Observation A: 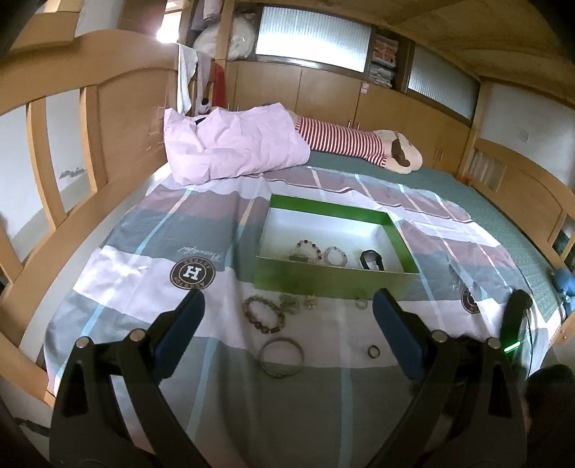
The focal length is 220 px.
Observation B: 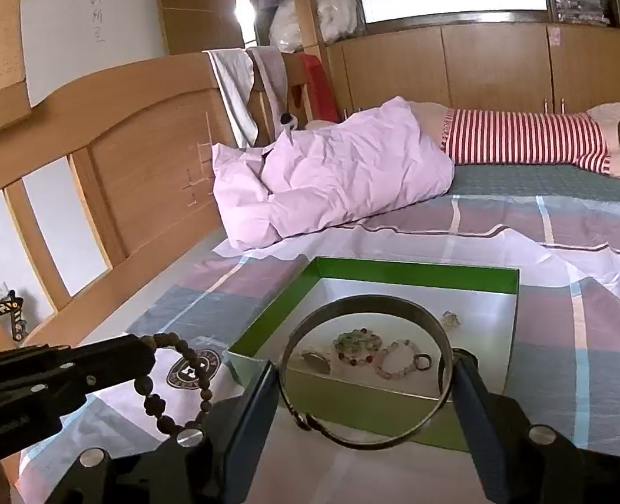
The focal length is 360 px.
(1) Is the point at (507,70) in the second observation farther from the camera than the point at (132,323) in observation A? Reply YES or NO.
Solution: YES
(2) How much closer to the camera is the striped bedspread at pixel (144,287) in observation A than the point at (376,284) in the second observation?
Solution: 0.176 meters
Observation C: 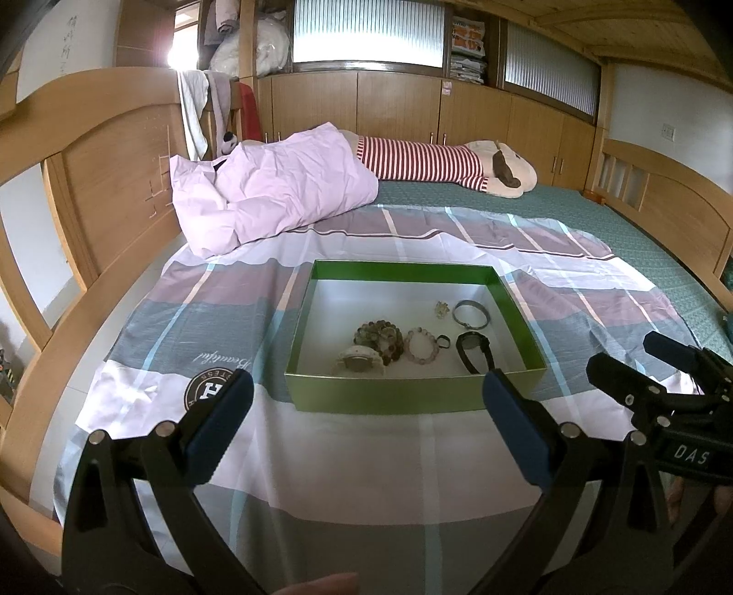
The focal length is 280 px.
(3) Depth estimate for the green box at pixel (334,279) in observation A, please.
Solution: 0.329 meters
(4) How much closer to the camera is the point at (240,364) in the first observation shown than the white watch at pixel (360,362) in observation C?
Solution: 0.085 meters
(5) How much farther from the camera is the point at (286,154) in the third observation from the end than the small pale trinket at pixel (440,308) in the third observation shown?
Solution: 0.348 meters
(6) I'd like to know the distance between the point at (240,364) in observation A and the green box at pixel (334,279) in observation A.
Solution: 0.185 meters
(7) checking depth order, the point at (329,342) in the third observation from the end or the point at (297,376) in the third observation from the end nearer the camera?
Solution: The point at (297,376) in the third observation from the end
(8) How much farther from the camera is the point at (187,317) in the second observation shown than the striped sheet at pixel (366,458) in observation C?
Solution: 0.341 meters
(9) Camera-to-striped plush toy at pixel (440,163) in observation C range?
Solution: 1.010 meters
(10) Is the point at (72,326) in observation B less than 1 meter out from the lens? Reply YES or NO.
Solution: YES
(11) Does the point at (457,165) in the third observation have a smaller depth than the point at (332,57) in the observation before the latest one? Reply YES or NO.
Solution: YES
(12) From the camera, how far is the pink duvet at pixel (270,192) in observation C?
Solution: 0.600 meters
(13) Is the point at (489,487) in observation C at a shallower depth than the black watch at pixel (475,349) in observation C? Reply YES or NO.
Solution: YES
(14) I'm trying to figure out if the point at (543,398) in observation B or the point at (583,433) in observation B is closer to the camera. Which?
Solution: The point at (583,433) in observation B
